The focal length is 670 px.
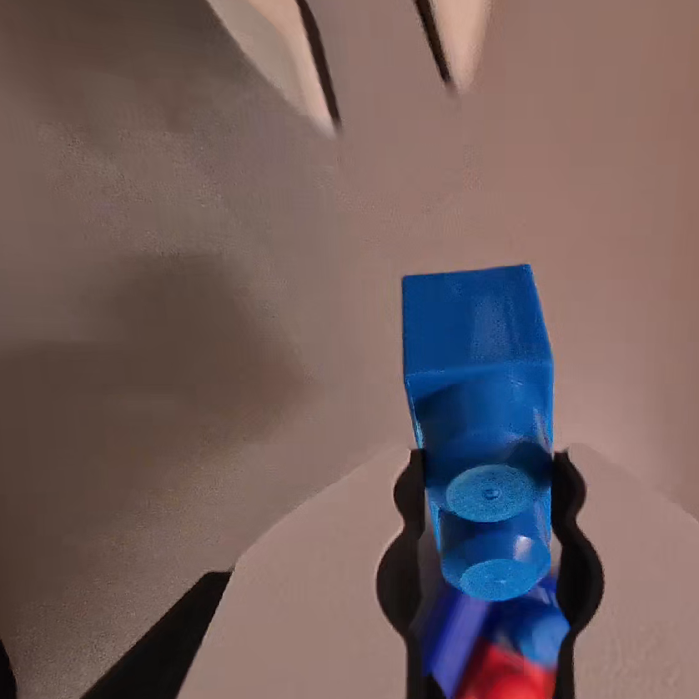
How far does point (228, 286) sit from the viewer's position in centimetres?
30.8

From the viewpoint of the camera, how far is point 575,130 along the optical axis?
0.325 metres

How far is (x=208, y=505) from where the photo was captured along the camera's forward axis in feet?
0.994

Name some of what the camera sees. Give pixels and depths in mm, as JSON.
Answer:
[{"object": "blue block", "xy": [473, 340], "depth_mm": 142}]

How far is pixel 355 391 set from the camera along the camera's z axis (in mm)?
311

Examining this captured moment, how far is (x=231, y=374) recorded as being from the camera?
0.307 metres

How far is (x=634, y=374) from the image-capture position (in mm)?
323

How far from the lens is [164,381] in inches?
11.98

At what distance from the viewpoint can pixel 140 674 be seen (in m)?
0.078

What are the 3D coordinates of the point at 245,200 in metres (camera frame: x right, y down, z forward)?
(-0.038, -0.056, 0.311)

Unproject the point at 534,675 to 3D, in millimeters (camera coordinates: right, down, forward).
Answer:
(81, 144, 266)
